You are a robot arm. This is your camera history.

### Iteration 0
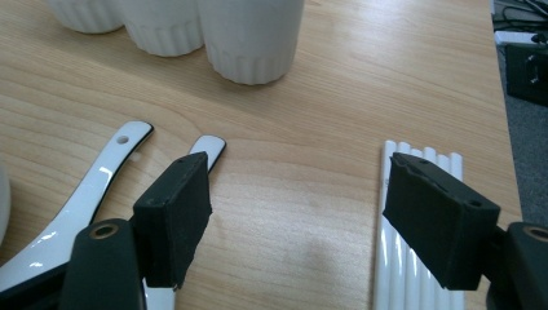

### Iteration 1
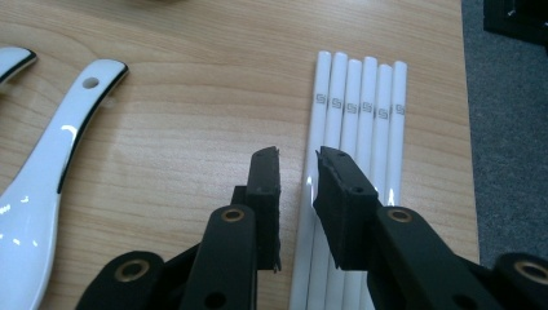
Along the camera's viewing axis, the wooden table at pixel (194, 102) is 0.14 meters out.
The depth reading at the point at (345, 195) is 0.07 meters.
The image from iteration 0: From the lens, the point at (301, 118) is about 0.18 meters away.
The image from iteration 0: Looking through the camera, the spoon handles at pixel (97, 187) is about 0.14 meters away.
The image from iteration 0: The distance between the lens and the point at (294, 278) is 0.14 meters.
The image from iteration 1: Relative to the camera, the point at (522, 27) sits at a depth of 1.01 meters.
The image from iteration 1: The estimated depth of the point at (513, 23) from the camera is 1.02 meters.
